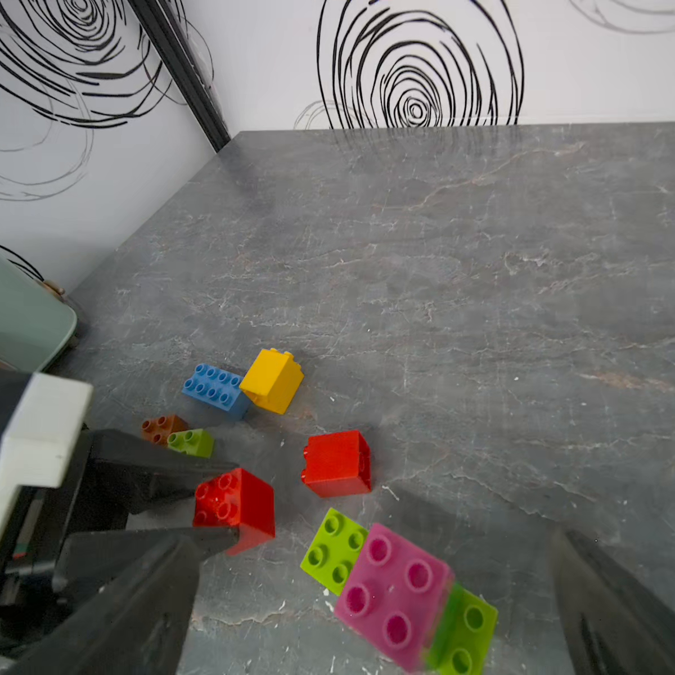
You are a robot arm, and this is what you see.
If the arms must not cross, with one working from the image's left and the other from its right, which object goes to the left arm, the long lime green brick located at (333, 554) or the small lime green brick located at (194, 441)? The small lime green brick
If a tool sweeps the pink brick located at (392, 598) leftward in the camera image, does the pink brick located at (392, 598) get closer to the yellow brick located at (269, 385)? Yes
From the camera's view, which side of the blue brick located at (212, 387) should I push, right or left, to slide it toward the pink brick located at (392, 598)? Left
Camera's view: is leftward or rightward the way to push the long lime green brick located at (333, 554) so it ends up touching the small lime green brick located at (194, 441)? Leftward
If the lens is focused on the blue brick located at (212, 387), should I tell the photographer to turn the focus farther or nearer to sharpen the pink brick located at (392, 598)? Nearer
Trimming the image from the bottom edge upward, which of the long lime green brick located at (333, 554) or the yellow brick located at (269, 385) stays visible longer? The yellow brick
